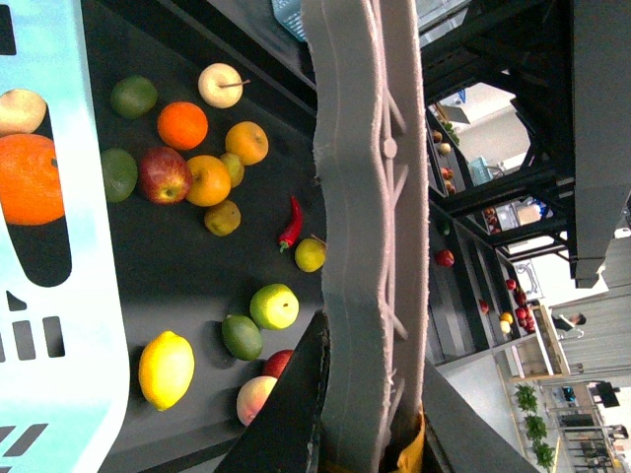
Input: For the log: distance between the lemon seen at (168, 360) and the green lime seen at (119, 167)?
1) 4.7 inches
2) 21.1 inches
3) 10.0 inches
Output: 3)
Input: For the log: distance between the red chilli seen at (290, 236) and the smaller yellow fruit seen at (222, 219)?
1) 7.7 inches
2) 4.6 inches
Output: 1)
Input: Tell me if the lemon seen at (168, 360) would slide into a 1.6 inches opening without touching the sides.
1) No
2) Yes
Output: 1)
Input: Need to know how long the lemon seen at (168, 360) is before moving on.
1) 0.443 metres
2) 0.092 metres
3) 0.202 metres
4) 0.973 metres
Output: 2)
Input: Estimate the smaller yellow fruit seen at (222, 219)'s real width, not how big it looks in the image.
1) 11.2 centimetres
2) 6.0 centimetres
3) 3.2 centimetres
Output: 2)
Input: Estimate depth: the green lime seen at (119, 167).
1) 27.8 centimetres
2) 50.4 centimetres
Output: 2)
